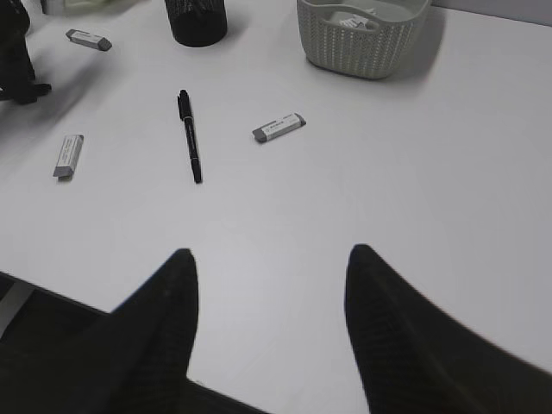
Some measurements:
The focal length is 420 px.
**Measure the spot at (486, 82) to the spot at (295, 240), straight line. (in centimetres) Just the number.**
32.3

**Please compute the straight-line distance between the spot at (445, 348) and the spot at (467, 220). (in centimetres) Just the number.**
36.7

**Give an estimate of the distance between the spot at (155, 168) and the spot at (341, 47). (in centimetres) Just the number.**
25.4

